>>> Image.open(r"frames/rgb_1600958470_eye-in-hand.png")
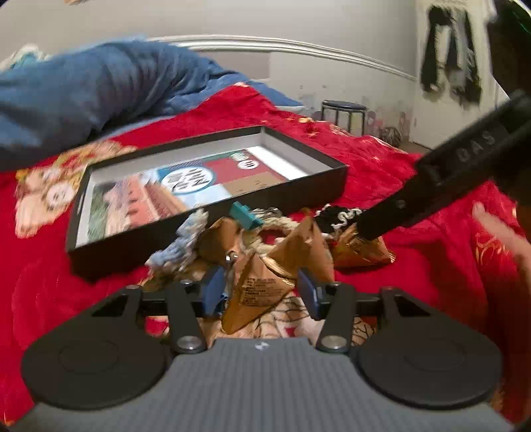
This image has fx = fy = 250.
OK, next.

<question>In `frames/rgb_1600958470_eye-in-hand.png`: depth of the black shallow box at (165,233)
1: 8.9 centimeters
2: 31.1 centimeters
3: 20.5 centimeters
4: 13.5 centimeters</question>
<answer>3: 20.5 centimeters</answer>
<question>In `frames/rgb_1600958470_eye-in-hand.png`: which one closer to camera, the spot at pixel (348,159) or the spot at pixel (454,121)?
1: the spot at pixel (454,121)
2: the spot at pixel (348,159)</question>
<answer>2: the spot at pixel (348,159)</answer>
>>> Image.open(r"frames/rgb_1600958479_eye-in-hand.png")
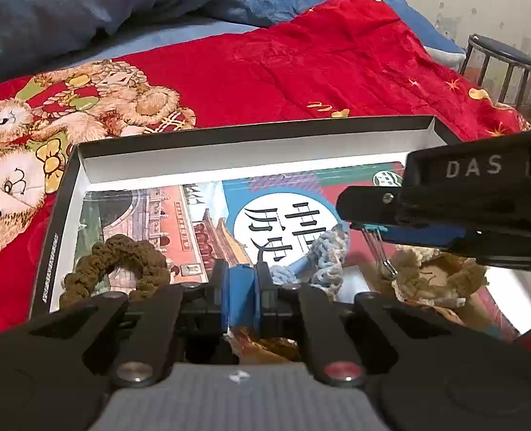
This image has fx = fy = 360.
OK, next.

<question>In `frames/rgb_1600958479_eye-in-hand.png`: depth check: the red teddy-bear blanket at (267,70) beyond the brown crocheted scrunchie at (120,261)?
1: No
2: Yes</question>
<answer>2: Yes</answer>
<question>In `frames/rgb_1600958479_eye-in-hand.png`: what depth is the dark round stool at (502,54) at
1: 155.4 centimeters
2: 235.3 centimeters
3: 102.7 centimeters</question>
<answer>3: 102.7 centimeters</answer>
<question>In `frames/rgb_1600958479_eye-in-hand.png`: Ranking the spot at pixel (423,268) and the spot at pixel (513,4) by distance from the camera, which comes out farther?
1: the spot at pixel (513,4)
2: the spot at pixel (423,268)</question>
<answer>1: the spot at pixel (513,4)</answer>
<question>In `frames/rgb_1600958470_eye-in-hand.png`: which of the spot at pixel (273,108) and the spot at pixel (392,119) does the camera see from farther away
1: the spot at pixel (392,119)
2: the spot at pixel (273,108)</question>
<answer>1: the spot at pixel (392,119)</answer>
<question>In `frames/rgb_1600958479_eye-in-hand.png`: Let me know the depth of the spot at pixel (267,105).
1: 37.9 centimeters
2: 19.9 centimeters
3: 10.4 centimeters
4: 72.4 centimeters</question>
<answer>1: 37.9 centimeters</answer>
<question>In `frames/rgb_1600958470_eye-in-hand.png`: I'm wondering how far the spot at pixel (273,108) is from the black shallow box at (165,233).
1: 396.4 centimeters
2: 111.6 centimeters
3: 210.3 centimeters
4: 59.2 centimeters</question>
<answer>4: 59.2 centimeters</answer>
